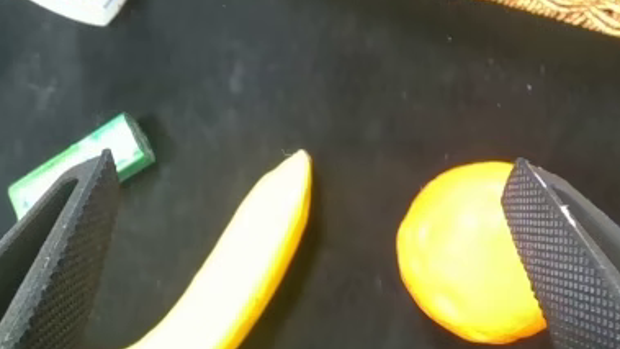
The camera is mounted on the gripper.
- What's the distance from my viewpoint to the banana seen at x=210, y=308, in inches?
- 9.1in
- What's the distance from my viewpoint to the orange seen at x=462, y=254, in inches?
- 7.8in
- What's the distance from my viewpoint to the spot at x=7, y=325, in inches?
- 3.1in
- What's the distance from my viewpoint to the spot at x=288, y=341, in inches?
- 10.1in
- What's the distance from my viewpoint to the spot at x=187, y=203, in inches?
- 11.2in
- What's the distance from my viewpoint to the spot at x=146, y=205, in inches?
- 11.4in
